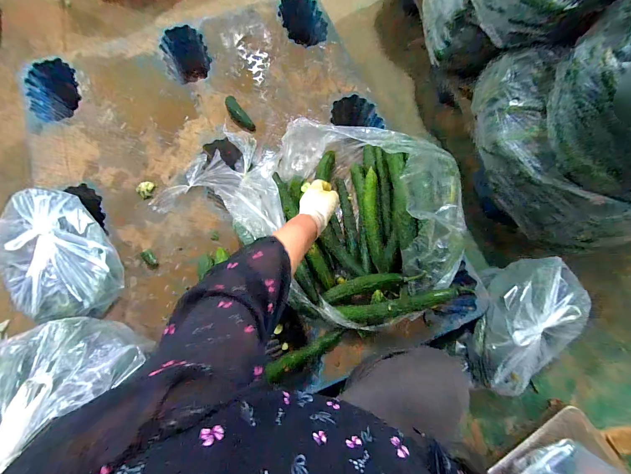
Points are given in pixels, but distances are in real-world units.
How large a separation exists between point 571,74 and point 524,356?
1.893 ft

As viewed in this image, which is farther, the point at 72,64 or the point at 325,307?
the point at 72,64

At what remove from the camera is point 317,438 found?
20.0 cm

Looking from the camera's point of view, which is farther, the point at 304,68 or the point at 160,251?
the point at 304,68

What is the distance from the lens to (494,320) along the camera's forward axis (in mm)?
615

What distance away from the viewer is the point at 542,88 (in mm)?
583

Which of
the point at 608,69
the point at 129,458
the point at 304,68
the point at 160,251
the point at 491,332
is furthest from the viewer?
the point at 304,68

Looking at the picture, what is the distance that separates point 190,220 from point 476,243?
2.795ft

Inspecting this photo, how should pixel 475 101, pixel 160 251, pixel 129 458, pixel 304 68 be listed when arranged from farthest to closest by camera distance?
1. pixel 304 68
2. pixel 475 101
3. pixel 160 251
4. pixel 129 458

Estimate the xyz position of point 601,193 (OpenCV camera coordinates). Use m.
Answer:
(0.589, -0.090, 0.556)

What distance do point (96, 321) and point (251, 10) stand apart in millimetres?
1028

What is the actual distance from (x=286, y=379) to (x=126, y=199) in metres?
0.619

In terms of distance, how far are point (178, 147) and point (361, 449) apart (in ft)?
2.744

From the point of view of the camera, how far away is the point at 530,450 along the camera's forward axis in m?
0.629

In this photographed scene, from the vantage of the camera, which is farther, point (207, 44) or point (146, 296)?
point (207, 44)

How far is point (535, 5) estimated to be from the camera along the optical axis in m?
0.533

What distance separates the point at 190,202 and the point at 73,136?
0.424 meters

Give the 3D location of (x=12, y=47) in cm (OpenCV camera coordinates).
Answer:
(-113.0, -70.6, 100.3)

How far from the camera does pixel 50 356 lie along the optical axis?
1.455 feet

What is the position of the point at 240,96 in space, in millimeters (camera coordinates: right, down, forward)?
(-234, -435, 833)

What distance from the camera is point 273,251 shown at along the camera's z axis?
15.51 inches

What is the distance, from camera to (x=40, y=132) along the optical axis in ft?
2.588

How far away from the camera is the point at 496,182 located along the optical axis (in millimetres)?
729
